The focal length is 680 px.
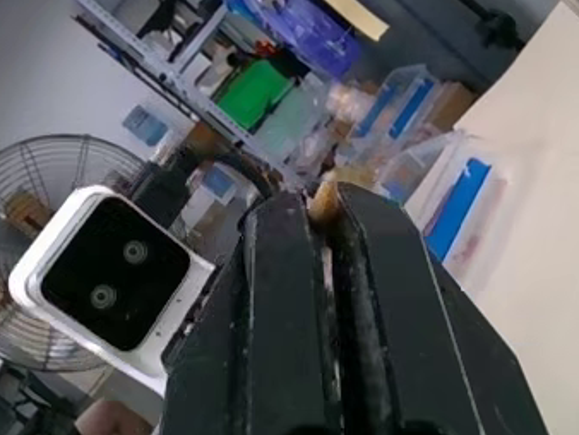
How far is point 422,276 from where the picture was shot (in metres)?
0.07

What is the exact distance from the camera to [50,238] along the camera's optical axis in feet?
0.72

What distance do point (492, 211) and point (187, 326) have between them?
0.44 m

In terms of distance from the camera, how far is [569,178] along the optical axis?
54.9 cm

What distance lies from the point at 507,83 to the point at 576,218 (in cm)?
29.5

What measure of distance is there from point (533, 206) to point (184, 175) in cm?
40.3

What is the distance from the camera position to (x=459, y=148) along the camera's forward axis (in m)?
0.71

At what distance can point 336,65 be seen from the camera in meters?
1.42

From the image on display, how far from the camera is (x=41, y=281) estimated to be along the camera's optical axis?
21.5cm

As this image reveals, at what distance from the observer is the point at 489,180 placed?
0.60 meters

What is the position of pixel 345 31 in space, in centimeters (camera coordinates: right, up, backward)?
(11.3, 38.0, -135.7)

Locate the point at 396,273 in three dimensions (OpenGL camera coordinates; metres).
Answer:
(0.011, -0.006, -0.072)

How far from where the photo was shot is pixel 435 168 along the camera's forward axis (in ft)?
2.41

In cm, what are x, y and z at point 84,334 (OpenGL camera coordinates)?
(-6.6, -3.8, -22.3)

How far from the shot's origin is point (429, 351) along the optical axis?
0.212 feet

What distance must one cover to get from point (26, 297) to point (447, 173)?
571 mm

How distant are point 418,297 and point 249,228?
2.1cm
